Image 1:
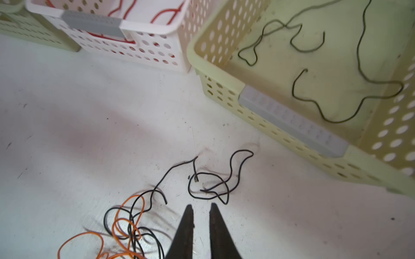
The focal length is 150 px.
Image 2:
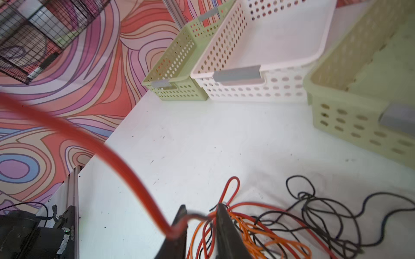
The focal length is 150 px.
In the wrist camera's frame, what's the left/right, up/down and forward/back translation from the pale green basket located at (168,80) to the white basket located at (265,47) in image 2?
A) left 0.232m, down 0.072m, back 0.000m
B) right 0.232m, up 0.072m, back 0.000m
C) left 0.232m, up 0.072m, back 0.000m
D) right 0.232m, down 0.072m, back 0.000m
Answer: B) right 0.232m, up 0.072m, back 0.000m
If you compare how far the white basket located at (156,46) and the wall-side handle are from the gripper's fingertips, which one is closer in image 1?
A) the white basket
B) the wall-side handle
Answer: B) the wall-side handle
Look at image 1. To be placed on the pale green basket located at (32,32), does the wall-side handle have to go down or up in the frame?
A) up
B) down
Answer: A) up
